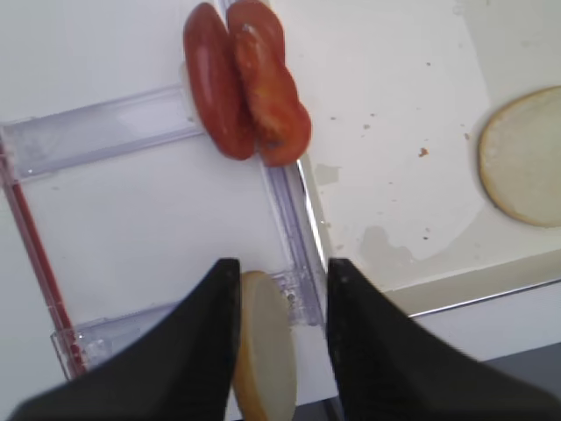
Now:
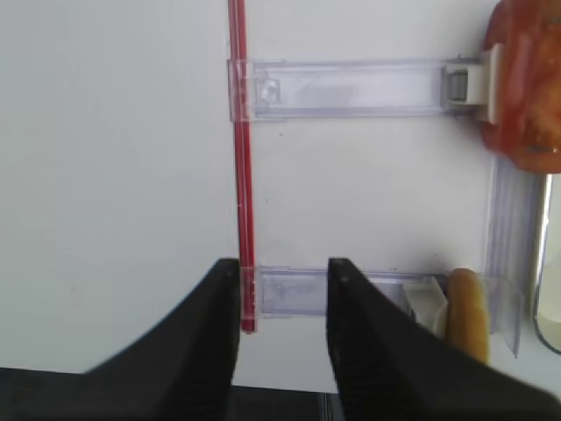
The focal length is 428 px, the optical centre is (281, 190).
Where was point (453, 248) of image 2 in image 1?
[254, 253]
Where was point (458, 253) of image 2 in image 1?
[260, 256]
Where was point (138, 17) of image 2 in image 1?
out of view
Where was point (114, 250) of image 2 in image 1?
out of view
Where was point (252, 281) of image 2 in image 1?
[74, 343]
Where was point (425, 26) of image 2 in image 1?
[155, 56]
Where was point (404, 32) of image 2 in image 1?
[138, 65]
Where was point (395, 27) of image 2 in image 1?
[128, 63]
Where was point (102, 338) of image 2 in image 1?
out of view
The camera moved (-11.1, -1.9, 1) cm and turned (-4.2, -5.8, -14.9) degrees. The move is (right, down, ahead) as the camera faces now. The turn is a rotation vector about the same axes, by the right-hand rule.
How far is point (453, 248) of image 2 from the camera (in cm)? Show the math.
Match in image 1: (254, 253)
Lens distortion: small
Without the rotation = (254, 253) rotated by (4.2, 5.8, 14.9) degrees = (286, 218)
Shift in x = 286 - 453 = -167 px
Pixels from centre = 286 - 281 = 5 px
Depth = (focal length * move right - pixels from centre * move ahead) / shift = (428 * (-11.1) - 5 * 1) / (-167) = (-4750.8 - 5) / (-167) = -4755.8 / (-167) = 28.5 cm
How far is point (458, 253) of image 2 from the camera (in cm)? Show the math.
Match in image 1: (260, 256)
Lens distortion: small
Without the rotation = (260, 256) rotated by (4.2, 5.8, 14.9) degrees = (291, 222)
Shift in x = 291 - 458 = -167 px
Pixels from centre = 291 - 281 = 10 px
Depth = (focal length * move right - pixels from centre * move ahead) / shift = (428 * (-11.1) - 10 * 1) / (-167) = (-4750.8 - 10) / (-167) = -4760.8 / (-167) = 28.5 cm
